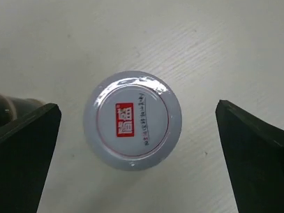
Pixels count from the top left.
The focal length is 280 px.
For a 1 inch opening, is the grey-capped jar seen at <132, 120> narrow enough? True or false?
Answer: False.
